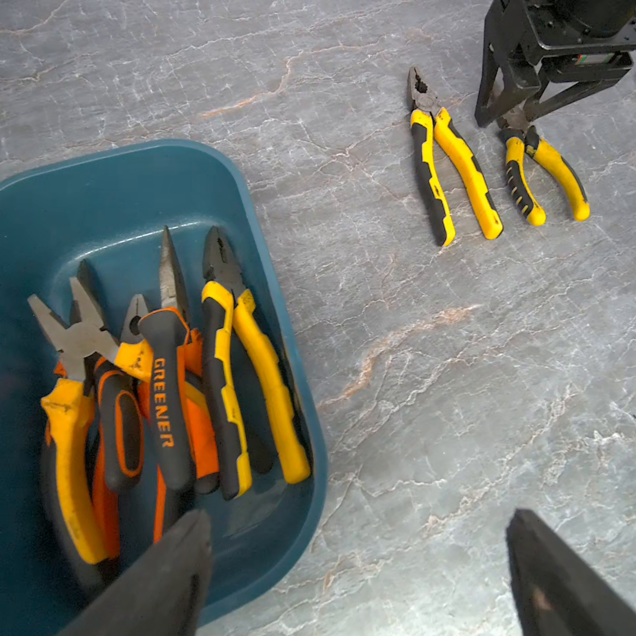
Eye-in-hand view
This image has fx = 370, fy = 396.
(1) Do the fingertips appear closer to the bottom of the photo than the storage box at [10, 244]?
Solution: Yes.
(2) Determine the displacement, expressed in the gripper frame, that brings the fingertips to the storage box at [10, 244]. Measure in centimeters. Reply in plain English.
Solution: 21.1 centimeters left, 2.6 centimeters up and 16.1 centimeters forward in the gripper frame.
